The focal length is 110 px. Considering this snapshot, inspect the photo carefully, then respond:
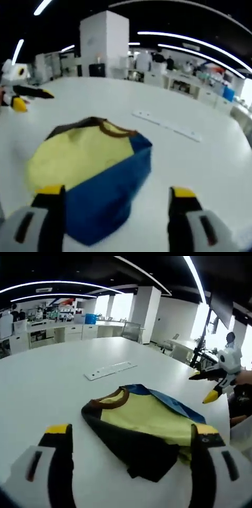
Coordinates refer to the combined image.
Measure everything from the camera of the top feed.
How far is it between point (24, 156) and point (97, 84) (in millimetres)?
848

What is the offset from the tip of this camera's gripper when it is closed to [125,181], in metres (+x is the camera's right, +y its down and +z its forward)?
(0.003, 0.041, 0.072)

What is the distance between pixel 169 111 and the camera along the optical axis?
52.4cm

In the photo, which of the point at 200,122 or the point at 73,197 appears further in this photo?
the point at 200,122

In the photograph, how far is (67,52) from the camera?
4375mm

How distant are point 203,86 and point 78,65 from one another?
11.529 ft

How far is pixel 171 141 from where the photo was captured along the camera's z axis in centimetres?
33.7

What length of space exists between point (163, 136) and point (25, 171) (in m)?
0.445

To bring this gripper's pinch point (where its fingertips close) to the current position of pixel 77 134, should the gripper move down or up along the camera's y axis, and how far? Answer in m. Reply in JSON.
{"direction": "up", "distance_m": 0.039}

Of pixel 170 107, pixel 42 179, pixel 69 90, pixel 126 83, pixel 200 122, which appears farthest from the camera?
pixel 126 83

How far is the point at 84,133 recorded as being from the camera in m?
0.336

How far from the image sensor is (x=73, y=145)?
28.5 centimetres

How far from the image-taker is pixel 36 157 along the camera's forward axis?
0.160m

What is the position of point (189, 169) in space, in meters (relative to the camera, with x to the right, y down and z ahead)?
(0.174, 0.111, 0.246)

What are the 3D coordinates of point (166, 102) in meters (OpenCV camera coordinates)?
(0.243, -0.142, 0.623)

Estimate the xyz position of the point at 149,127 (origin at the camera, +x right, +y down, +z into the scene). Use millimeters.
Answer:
(85, 4, 396)

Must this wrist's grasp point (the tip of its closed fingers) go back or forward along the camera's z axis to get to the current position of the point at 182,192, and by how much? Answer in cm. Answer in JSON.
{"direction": "back", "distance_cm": 4.3}

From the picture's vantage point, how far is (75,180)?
19.0 cm

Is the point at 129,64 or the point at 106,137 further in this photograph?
the point at 129,64

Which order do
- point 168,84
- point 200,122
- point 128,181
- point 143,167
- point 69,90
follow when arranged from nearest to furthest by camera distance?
point 128,181, point 143,167, point 200,122, point 69,90, point 168,84

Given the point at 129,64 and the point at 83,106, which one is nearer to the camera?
the point at 83,106

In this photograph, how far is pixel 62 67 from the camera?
15.727 ft

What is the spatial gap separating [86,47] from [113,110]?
117.94 inches

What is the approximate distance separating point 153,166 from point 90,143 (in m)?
0.185

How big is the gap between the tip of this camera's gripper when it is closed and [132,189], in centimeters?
8.4

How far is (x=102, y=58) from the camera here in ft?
7.833

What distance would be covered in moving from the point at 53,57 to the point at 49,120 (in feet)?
20.686
